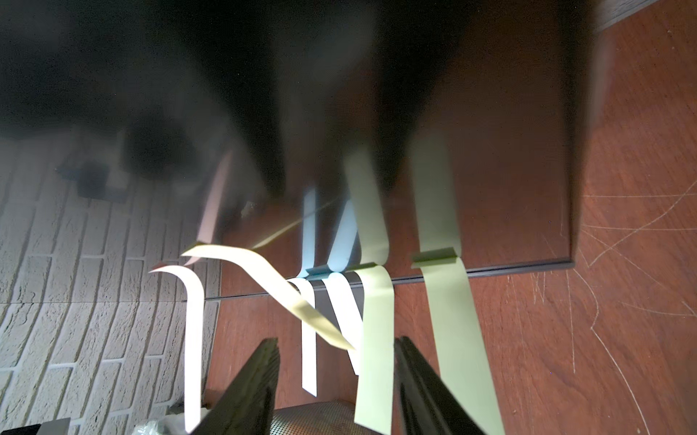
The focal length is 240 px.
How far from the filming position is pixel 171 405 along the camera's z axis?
696mm

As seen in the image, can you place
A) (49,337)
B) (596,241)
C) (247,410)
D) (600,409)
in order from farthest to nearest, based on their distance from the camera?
(49,337), (596,241), (600,409), (247,410)

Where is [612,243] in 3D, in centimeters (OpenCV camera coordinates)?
(27.0, 2.8, 23.9)

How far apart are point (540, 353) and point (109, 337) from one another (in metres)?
0.902

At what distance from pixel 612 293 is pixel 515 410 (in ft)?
0.473

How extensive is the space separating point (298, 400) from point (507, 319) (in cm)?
39.0

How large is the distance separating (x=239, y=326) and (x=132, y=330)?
11.35 inches

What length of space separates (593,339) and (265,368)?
31.5 centimetres

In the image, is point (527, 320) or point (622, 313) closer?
point (622, 313)

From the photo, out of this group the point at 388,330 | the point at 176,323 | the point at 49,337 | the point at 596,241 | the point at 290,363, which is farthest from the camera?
the point at 176,323

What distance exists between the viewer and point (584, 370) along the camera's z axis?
0.231 m

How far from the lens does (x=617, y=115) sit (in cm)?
26.0

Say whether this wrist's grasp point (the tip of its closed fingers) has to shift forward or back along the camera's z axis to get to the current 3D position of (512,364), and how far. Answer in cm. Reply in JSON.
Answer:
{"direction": "forward", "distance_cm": 17.1}

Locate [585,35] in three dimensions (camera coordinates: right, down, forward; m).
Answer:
(0.035, -0.024, 0.035)

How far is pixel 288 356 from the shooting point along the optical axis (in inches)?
19.98

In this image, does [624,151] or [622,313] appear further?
[624,151]

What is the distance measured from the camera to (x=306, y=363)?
0.162m

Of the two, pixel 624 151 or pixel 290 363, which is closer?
pixel 624 151

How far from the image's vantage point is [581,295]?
245mm

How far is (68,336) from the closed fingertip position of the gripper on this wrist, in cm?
83.9

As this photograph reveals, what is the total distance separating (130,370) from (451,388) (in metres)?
0.878

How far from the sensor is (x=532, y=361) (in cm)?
25.6

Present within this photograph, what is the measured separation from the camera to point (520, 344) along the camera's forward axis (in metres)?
0.266

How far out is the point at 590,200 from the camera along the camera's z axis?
0.847 ft

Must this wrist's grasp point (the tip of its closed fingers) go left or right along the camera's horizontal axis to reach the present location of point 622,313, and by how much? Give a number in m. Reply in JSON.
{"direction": "right", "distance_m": 0.261}

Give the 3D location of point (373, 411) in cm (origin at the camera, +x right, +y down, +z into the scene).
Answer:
(1.5, 7.9, 10.4)

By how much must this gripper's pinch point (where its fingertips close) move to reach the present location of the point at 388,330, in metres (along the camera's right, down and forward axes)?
(0.024, 0.002, 0.023)
